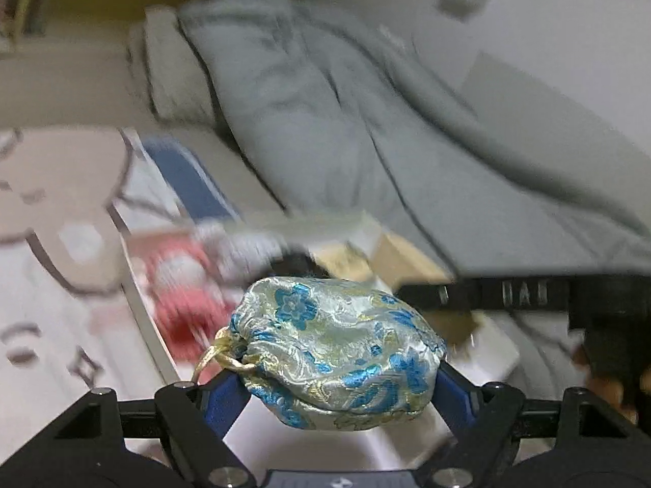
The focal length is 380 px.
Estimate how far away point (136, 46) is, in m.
0.74
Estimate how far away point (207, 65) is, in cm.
63.9
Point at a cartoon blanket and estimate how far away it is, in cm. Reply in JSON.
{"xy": [34, 323], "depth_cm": 22.3}
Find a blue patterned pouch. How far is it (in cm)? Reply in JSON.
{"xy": [336, 355], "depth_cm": 12.8}
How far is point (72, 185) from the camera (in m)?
0.35
